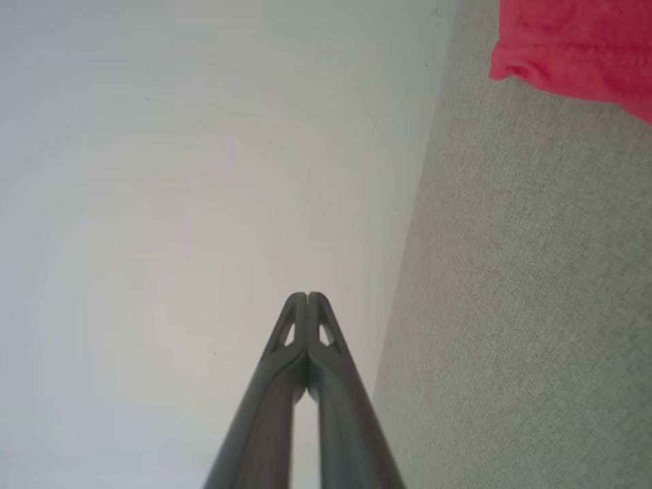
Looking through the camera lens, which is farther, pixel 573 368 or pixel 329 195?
pixel 329 195

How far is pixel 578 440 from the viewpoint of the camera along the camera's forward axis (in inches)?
5.42

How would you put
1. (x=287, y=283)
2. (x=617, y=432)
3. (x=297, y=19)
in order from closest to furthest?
(x=617, y=432) < (x=297, y=19) < (x=287, y=283)

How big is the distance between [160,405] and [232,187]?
0.554 meters

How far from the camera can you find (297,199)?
59.6cm

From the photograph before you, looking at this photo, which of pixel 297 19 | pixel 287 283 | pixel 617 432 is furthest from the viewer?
pixel 287 283

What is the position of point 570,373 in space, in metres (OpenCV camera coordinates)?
(0.106, 0.056, 0.145)

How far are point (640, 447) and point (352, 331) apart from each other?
0.623 meters

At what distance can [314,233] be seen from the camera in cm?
62.5

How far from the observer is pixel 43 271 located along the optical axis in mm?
592

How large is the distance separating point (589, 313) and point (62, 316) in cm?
81.8

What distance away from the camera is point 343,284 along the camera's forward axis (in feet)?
2.227

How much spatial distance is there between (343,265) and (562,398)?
20.38 inches

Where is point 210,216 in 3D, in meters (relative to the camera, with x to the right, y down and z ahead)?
(-0.206, -0.050, 0.593)

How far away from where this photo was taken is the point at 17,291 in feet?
1.977

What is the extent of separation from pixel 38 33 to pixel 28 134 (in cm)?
14.9

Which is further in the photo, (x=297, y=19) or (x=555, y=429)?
(x=297, y=19)

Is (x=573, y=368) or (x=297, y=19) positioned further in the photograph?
(x=297, y=19)

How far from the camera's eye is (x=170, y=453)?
807 mm

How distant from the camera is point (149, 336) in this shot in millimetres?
661

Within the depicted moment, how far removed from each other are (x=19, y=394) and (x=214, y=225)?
0.637m

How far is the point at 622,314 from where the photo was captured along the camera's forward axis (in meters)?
0.124

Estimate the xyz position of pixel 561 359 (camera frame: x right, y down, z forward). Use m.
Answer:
(0.105, 0.051, 0.150)
